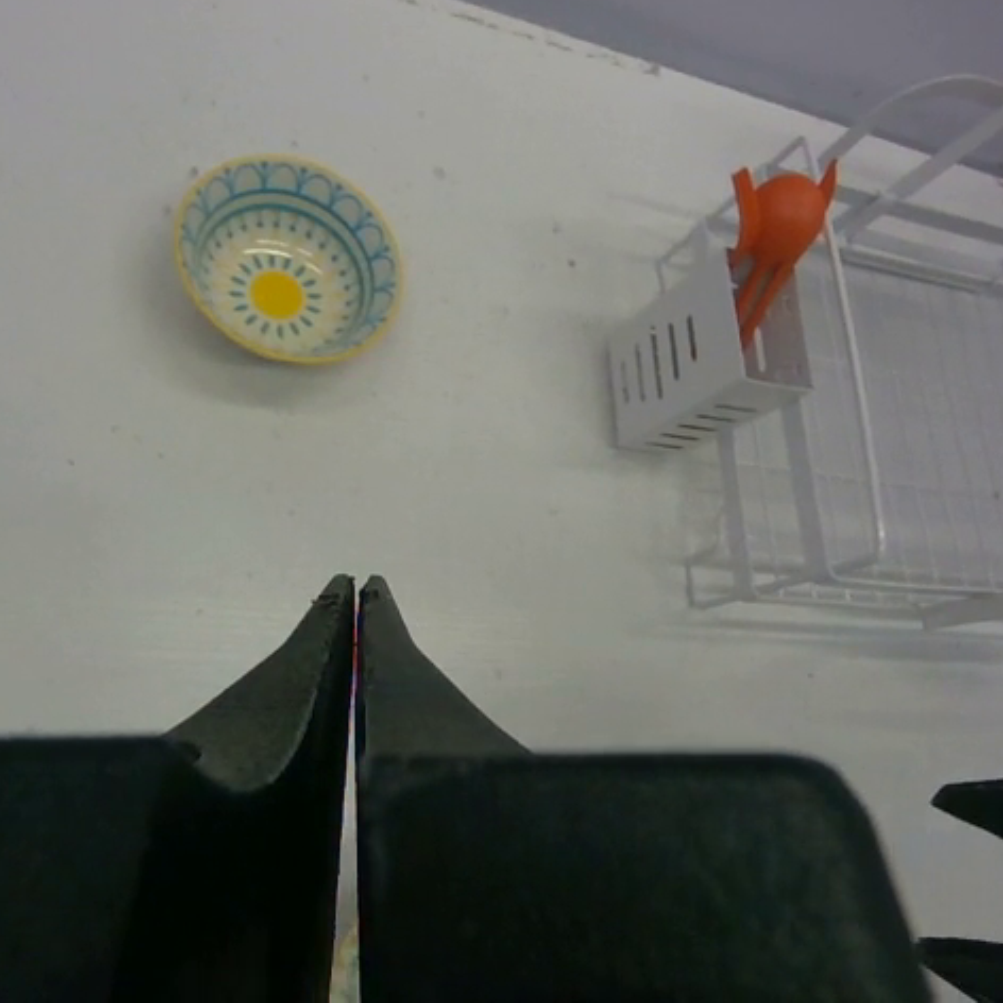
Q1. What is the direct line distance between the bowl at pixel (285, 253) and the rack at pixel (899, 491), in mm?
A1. approx. 474 mm

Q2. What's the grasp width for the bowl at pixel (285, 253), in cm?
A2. approx. 11.9 cm

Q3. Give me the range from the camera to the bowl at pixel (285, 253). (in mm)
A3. approx. 482 mm

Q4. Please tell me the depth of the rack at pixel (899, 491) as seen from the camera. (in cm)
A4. approx. 60.6 cm

